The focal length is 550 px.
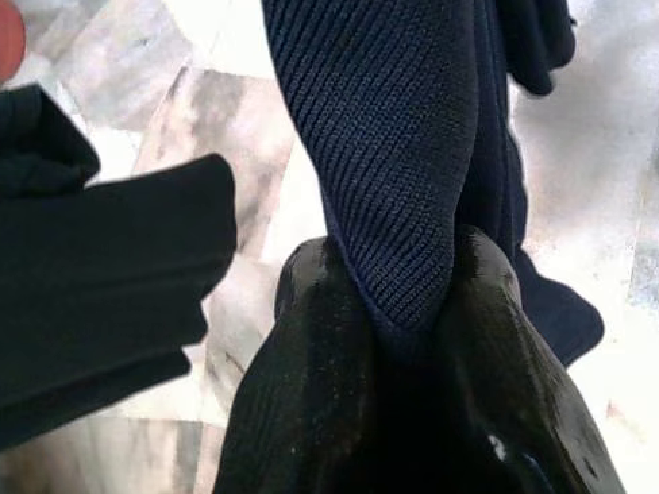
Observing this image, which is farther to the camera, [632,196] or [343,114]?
[632,196]

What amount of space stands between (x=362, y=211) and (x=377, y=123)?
0.034ft

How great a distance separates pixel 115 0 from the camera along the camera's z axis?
3.396 feet

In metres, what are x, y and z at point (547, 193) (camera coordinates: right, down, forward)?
(0.279, -0.069, 0.689)

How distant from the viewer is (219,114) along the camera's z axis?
0.95 metres

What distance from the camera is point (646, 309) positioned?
64.5 cm

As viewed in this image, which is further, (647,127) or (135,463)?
(135,463)

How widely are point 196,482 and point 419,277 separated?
43.72 inches

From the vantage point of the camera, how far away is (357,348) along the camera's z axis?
0.201 feet

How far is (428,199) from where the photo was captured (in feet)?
0.21

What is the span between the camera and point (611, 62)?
0.64 meters

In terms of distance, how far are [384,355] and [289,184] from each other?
843 mm

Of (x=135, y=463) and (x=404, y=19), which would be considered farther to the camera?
(x=135, y=463)

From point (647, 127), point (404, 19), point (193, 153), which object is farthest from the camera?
point (193, 153)

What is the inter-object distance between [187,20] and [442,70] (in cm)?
101.1

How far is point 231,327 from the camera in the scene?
98.9cm

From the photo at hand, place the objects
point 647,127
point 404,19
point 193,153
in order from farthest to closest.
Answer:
point 193,153
point 647,127
point 404,19

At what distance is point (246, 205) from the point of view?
0.94 metres

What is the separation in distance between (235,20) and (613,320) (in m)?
0.73

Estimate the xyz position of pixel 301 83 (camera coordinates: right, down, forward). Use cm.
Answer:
(-0.3, -1.9, 6.2)

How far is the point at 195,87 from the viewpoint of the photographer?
0.97 metres

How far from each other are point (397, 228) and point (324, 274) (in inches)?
0.46

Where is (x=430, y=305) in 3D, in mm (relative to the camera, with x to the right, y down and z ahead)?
(12, 7, 67)
